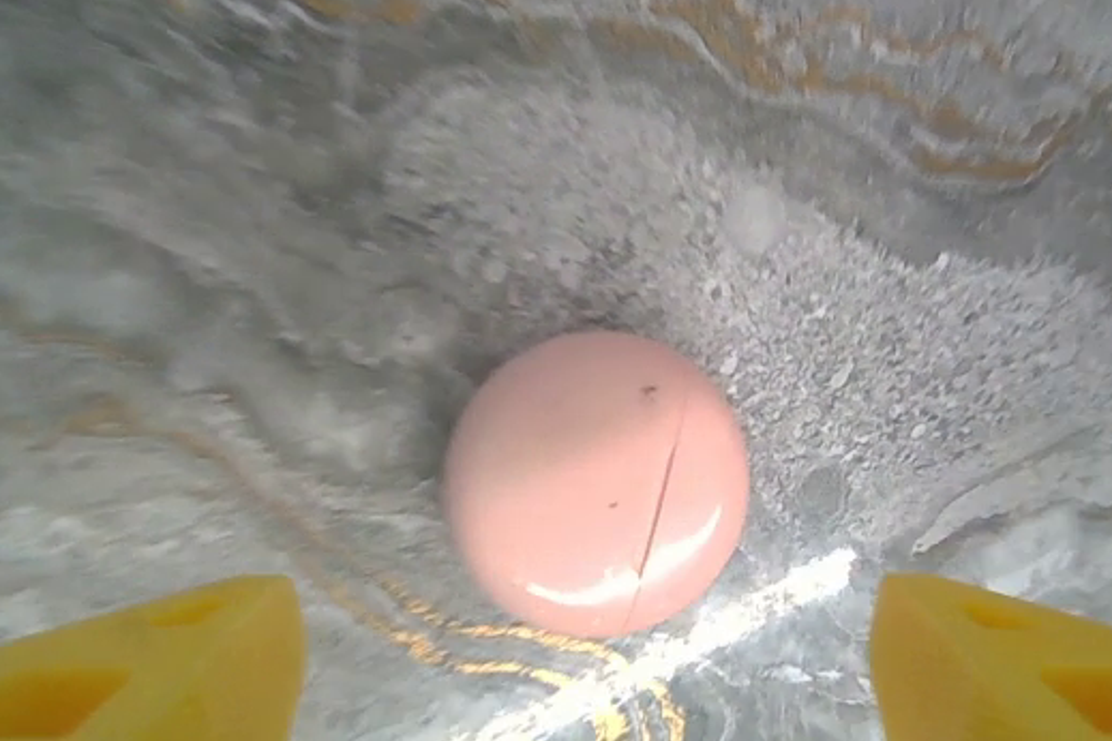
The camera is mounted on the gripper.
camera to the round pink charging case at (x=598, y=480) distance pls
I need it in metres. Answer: The depth is 0.127 m.
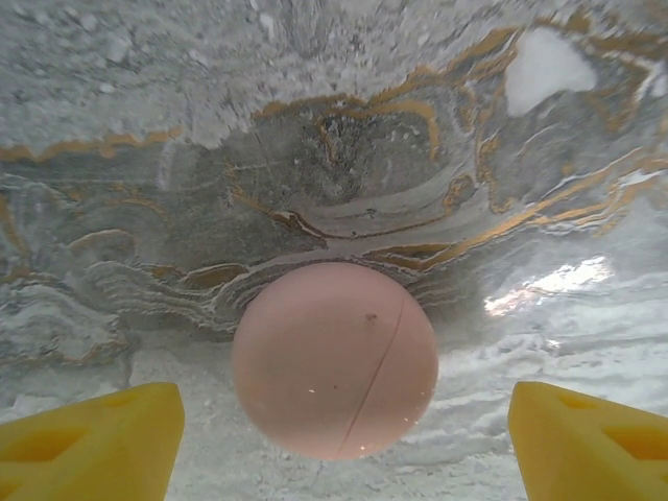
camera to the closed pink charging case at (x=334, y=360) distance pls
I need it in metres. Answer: The depth is 0.089 m.
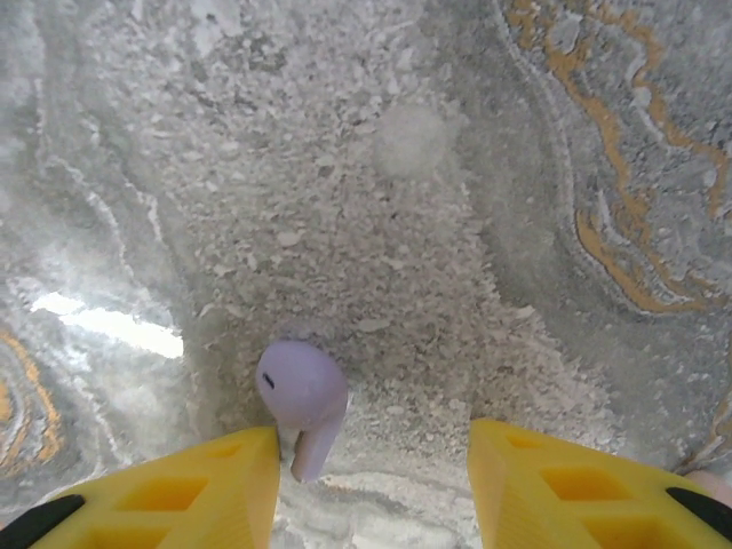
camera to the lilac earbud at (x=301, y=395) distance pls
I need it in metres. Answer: The depth is 0.081 m.
